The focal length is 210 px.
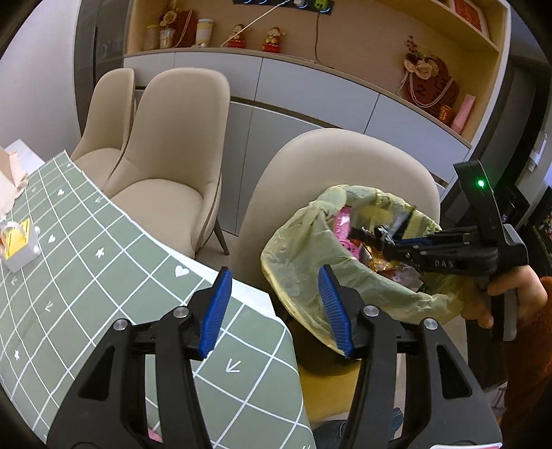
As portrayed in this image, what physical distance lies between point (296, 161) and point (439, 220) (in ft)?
1.07

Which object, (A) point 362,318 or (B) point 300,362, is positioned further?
(B) point 300,362

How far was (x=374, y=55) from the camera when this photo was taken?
0.64 metres

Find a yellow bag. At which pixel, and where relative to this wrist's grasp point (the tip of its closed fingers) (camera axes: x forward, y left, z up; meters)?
[303, 262], offset (0.087, -0.031, -0.009)

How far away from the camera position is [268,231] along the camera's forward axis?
282mm

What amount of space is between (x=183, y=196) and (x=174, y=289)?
66.0 centimetres

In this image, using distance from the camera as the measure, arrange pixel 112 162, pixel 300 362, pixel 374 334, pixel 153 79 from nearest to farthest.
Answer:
pixel 374 334 < pixel 300 362 < pixel 153 79 < pixel 112 162

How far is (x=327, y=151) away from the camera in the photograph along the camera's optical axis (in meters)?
0.28

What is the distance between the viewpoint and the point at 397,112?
56.0 centimetres

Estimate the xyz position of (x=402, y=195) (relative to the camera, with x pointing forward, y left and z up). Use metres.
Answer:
(0.316, -0.223, 0.044)

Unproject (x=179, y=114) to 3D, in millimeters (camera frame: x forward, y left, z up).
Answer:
(622, 330, 373)

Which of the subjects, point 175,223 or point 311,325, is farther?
point 175,223

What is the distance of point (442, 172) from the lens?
0.61 m

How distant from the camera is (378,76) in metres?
0.70

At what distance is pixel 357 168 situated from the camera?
0.30 meters

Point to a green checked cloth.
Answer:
[86,276]

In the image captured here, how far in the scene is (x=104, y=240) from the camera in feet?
0.65

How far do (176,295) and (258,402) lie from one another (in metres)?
0.13

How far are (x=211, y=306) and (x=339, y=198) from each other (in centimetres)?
22.4
